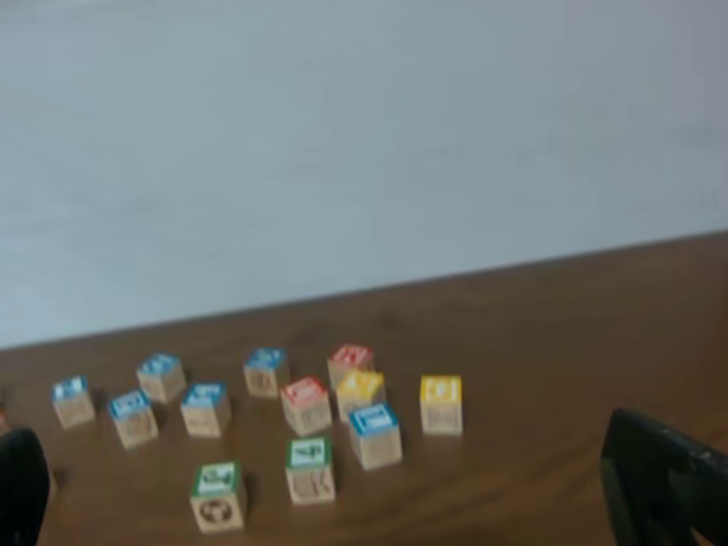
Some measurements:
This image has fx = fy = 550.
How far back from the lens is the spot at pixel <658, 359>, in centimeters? Depth: 48.6 cm.
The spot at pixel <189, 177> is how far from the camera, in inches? The camera is 22.9 in from the spot at pixel <189, 177>.
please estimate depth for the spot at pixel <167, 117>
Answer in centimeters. I'd estimate 55.5 cm.
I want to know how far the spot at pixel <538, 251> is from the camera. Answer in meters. Looks like 0.691 m.
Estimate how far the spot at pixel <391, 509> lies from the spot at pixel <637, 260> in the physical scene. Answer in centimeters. Around 46.3 cm.
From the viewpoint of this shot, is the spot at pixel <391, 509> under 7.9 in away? no
